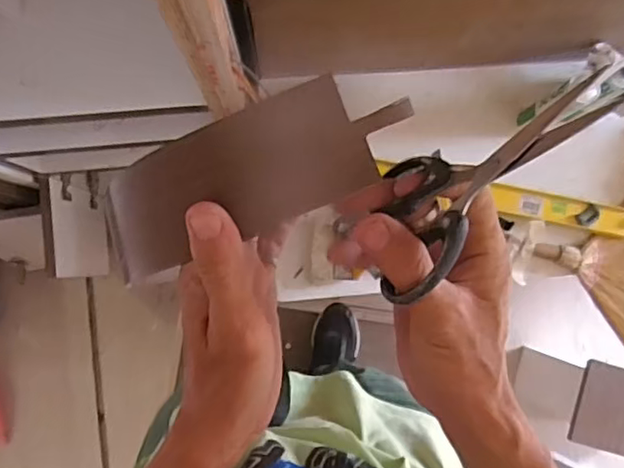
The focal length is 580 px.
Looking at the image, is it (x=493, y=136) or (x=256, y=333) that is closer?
(x=256, y=333)

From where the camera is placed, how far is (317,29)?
43.00 inches

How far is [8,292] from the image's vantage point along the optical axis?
1.716 metres

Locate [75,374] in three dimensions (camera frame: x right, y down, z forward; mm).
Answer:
(-726, 433, 1811)

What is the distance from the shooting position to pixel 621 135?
1090 mm

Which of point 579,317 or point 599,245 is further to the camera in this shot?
point 579,317

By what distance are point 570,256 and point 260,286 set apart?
89.1cm

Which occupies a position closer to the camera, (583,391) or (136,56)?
(136,56)

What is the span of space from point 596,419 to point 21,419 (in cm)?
162.2

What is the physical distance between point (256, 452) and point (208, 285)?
0.148 m

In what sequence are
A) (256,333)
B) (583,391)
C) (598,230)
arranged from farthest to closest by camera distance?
(583,391), (598,230), (256,333)

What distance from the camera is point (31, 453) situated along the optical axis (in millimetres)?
1818

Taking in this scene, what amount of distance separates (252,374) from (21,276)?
1.646m

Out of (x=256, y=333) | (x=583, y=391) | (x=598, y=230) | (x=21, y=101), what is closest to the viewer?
(x=256, y=333)

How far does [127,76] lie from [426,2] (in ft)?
1.764

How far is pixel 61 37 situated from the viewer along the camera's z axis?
3.122ft

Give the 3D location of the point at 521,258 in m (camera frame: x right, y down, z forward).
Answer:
(0.381, 0.045, 1.053)

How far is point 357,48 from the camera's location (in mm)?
1103

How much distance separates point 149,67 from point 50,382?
1195 millimetres

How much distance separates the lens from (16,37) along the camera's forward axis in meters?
0.921

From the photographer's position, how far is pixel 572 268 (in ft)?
3.486

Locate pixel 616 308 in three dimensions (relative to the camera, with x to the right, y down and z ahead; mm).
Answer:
(562, 137, 1064)

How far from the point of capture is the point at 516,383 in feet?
6.186
